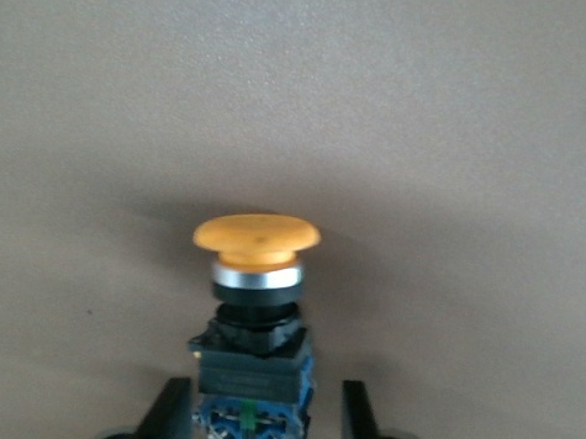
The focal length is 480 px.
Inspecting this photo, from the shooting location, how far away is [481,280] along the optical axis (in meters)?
0.172

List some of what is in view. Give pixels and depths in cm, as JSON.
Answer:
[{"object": "button", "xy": [257, 344], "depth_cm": 14.6}]

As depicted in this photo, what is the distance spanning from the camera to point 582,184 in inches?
6.54

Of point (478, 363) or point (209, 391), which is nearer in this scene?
point (209, 391)

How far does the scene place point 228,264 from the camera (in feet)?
0.477

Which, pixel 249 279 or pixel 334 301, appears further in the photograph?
pixel 334 301

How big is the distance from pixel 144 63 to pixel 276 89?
4.6 cm

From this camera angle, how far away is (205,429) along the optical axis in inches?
5.92

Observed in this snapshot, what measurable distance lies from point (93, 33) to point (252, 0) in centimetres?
5.5

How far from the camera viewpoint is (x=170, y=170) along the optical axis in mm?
169

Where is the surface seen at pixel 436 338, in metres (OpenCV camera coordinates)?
(0.053, 0.045, 0.176)

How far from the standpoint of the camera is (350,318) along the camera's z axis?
17.6cm

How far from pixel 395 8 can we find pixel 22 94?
0.130 meters

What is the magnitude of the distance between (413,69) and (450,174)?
38 millimetres

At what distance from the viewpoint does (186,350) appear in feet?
0.587

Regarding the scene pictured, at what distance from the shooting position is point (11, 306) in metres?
0.178

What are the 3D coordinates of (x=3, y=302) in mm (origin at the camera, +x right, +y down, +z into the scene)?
(-108, 31, 178)
